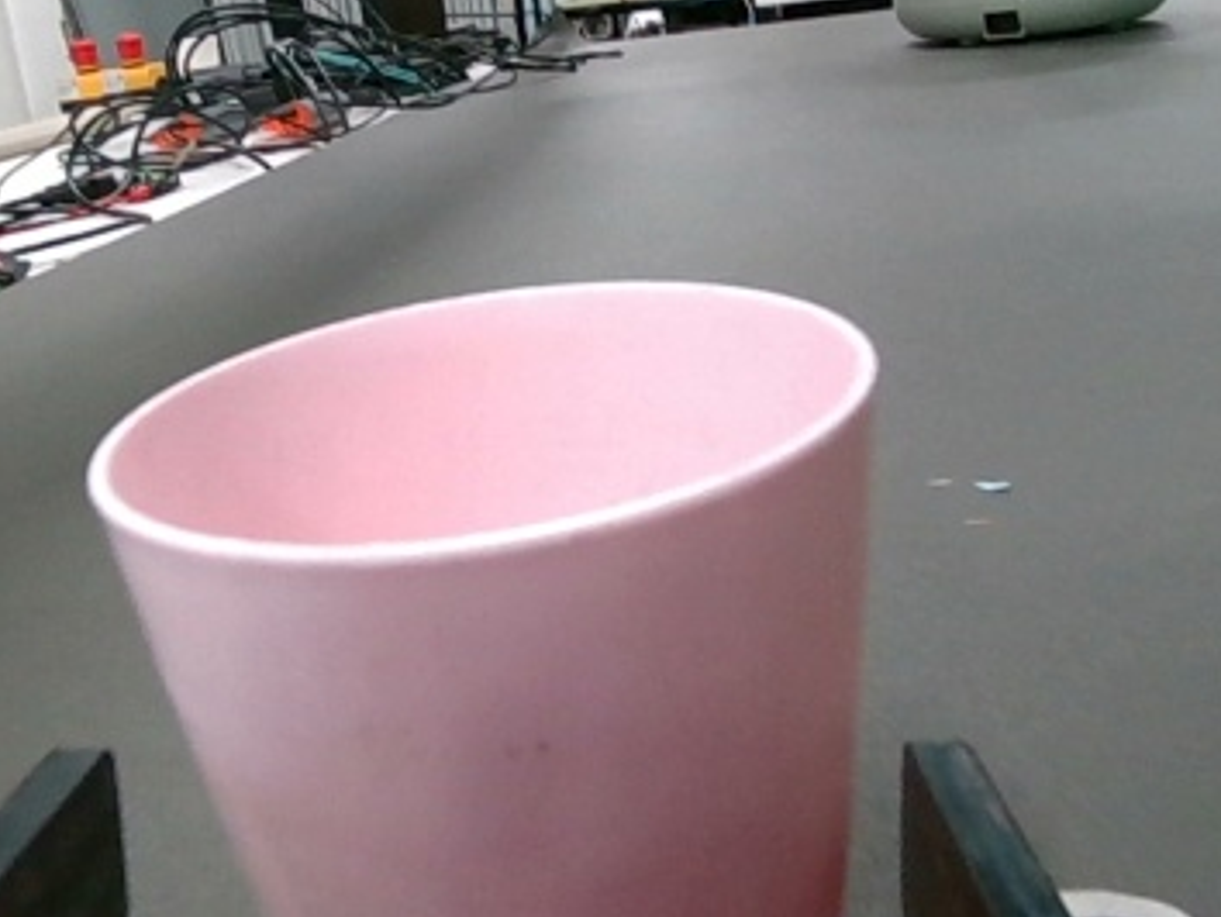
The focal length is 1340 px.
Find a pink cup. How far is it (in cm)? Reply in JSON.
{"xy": [491, 567], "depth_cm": 9.7}
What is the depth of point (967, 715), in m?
0.21
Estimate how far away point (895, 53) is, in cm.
120.7
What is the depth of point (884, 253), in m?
0.50
